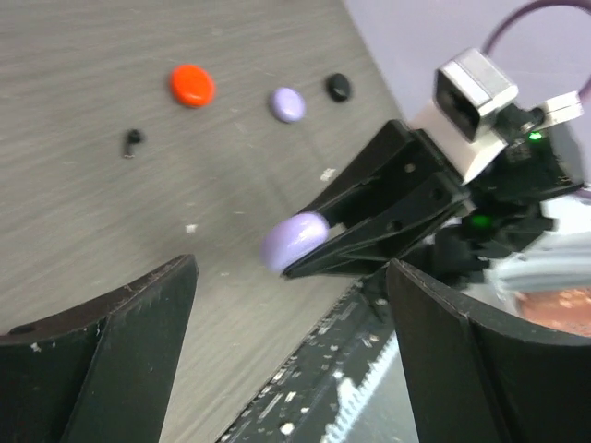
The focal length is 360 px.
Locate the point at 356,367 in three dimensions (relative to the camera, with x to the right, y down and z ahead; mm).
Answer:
(83, 196, 489)

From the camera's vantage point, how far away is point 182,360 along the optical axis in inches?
13.99

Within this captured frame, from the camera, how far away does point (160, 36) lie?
0.423 metres

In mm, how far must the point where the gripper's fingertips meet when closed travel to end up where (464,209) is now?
139

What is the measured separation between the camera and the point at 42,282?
0.300 metres

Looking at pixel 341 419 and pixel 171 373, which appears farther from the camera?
pixel 341 419

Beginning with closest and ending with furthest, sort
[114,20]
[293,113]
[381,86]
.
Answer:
1. [114,20]
2. [293,113]
3. [381,86]

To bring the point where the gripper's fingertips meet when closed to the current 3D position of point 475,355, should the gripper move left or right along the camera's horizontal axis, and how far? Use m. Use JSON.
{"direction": "right", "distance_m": 0.041}

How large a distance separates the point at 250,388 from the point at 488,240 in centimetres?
28.6

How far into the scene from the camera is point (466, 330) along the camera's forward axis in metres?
0.081

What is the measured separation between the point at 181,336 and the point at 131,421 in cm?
4.1

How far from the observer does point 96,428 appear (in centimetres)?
7.9

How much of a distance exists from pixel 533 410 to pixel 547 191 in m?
0.251

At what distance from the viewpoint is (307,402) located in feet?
1.412

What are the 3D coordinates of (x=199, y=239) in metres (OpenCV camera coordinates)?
(-0.106, 0.018, 0.395)

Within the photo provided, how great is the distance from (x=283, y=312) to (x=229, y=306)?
0.243ft

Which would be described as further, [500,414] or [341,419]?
[341,419]

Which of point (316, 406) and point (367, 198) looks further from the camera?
point (316, 406)

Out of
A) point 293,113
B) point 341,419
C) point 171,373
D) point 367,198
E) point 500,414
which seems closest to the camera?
point 500,414

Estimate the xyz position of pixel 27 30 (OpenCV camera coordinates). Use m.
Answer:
(-0.253, -0.181, 0.337)

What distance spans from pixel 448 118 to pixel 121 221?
0.300 meters

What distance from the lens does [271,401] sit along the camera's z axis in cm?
40.3

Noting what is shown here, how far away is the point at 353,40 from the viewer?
0.675m

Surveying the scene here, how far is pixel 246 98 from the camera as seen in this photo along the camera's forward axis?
481 mm

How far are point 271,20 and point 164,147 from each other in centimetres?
29.0

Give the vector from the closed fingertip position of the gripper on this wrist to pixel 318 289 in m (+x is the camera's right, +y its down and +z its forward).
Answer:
(0.032, 0.071, 0.333)

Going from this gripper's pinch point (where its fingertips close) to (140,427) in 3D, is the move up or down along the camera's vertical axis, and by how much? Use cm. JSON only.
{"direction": "down", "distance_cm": 3.9}
